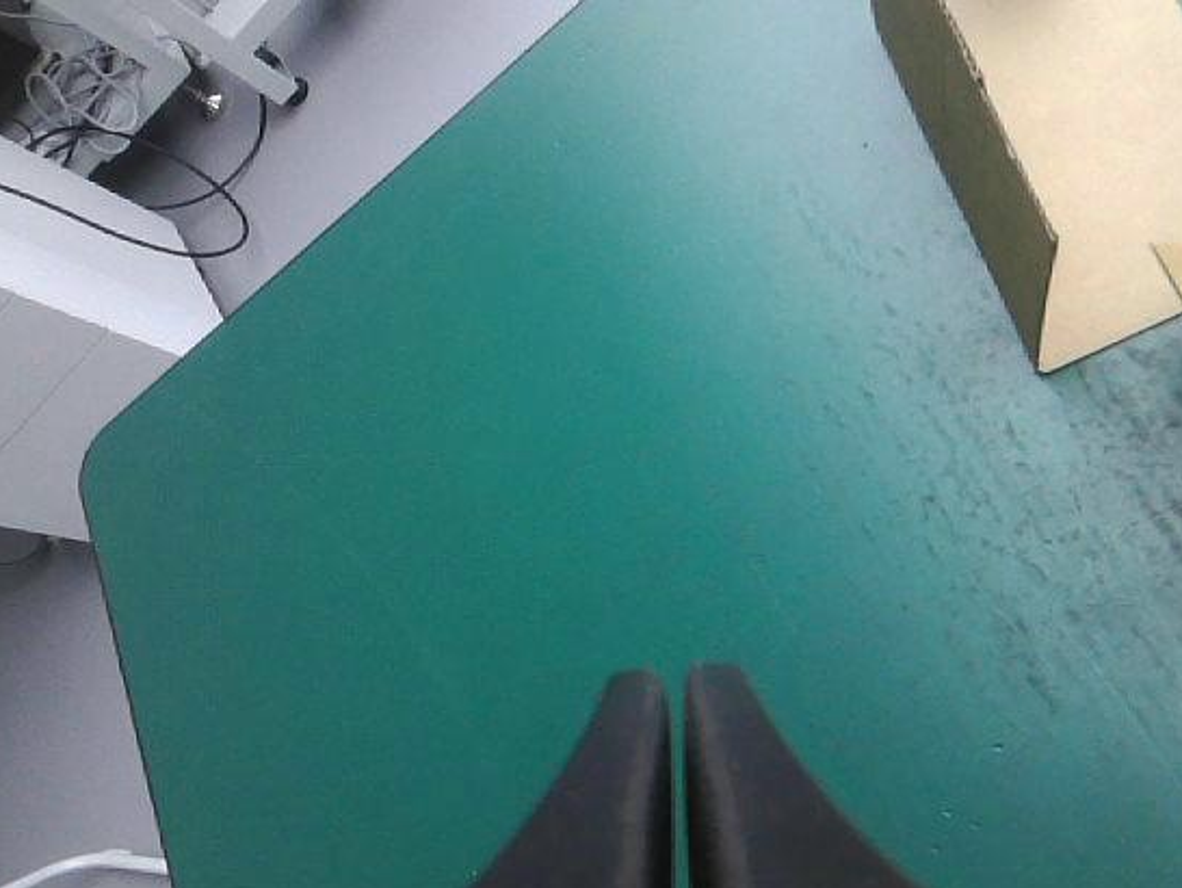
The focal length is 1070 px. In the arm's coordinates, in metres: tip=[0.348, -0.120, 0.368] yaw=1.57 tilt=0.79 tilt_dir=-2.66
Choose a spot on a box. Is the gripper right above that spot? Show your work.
Box: pixel (1105, 150)
Spot straight below the gripper: (1033, 786)
Error right in the picture ≈ 0.058 m
Error up in the picture ≈ 0.230 m
Picture right, in the arm's axes = (cos(yaw), sin(yaw)) = (cos(1.57), sin(1.57)) = (0.001, 1.000)
Picture up, in the arm's axes = (-sin(yaw), cos(yaw)) = (-1.000, 0.001)
Move = error right × picture right + error up × picture up = 0.058 × (0.001, 1.000) + 0.230 × (-1.000, 0.001) = (-0.230, 0.058) m
Goal = tip + move = (0.348, -0.120) + (-0.230, 0.058) = (0.118, -0.062) m
Length of the move = √((-0.230)² + 0.058²) = 0.237 m
Lined up (within 0.02 m)? 0.237 ≥ 0.02, so no
